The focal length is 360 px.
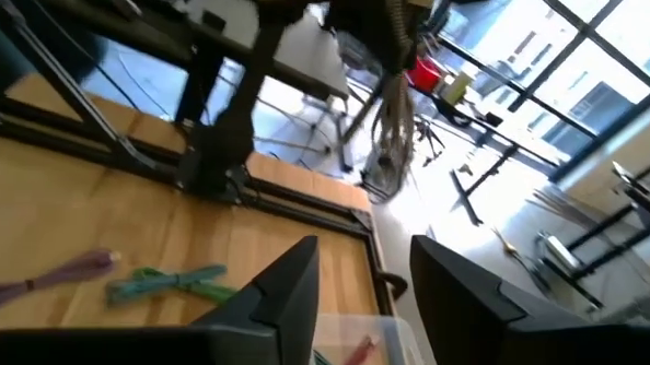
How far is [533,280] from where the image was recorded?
285.2 centimetres

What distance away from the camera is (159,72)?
7.509 ft

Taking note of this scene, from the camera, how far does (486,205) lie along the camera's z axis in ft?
11.182

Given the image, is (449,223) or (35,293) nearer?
(35,293)

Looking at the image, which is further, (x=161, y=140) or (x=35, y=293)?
(x=161, y=140)

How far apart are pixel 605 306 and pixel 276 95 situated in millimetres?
3212

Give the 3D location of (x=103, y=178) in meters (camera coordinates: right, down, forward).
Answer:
(-0.371, -0.006, 0.601)

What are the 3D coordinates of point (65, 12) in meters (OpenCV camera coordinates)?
(-0.562, -0.368, 0.782)

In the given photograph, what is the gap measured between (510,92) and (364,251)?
4201 mm

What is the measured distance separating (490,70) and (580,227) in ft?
7.047

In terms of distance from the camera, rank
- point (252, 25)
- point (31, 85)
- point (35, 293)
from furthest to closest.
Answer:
1. point (252, 25)
2. point (31, 85)
3. point (35, 293)

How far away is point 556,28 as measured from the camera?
3.728m

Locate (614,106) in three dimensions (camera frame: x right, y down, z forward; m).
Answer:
(3.502, -0.921, 4.143)

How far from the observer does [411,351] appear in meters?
0.567

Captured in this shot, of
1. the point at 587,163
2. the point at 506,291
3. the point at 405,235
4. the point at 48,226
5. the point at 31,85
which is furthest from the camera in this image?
the point at 587,163

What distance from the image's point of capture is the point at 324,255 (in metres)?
0.726

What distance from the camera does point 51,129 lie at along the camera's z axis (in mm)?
608

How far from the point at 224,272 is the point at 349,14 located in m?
0.456

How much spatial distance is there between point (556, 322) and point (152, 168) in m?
0.678

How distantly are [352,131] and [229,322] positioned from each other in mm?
2877

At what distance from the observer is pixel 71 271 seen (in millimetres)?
470

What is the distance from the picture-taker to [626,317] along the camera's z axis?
2366 mm

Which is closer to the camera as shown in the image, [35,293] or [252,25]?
[35,293]
